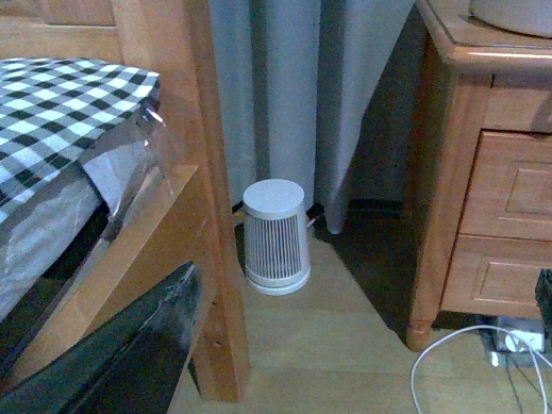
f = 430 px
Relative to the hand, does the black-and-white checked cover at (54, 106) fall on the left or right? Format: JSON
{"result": "left"}
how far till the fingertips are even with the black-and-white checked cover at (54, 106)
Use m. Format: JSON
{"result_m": 0.174}
